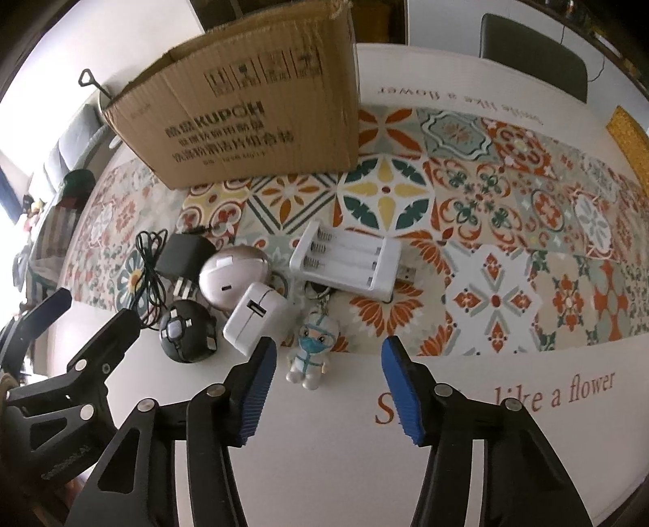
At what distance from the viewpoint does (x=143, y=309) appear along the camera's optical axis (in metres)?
0.215

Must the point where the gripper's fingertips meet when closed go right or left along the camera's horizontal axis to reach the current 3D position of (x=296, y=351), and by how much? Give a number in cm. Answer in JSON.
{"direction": "left", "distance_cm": 2.3}

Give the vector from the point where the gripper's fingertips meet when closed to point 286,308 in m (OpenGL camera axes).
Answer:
(-0.027, 0.019, -0.022)

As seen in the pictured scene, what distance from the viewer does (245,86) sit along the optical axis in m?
0.127

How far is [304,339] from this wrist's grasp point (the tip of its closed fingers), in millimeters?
32

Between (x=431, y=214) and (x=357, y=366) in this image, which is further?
(x=431, y=214)

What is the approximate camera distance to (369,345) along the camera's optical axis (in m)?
0.172

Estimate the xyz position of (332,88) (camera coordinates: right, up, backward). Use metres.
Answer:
(0.003, 0.126, -0.129)

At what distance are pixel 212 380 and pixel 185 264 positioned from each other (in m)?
0.101

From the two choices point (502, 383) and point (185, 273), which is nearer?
point (502, 383)

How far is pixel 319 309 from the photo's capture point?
18.7 cm

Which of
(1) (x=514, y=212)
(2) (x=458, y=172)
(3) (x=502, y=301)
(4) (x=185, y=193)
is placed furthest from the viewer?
(4) (x=185, y=193)

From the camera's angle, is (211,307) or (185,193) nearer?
(211,307)

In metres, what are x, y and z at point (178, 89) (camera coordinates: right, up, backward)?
(-0.111, 0.141, -0.119)

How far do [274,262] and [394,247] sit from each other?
0.319ft

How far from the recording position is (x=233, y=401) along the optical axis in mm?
71

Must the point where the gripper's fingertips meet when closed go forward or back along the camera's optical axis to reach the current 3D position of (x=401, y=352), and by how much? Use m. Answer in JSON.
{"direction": "back", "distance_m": 0.031}

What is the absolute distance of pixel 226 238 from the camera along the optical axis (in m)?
0.222

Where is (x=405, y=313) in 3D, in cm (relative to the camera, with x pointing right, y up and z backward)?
(5.6, -2.5, -17.5)

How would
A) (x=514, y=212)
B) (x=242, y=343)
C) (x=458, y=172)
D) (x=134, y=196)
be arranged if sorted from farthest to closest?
(x=134, y=196)
(x=458, y=172)
(x=514, y=212)
(x=242, y=343)

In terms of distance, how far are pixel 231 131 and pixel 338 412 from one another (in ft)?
0.768

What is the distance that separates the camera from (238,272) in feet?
0.576

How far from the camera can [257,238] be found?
21.6cm

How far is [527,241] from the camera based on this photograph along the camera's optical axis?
0.175 meters

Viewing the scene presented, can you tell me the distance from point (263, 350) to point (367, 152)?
21.7 centimetres

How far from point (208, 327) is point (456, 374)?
19.1cm

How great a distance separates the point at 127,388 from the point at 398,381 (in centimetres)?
27.8
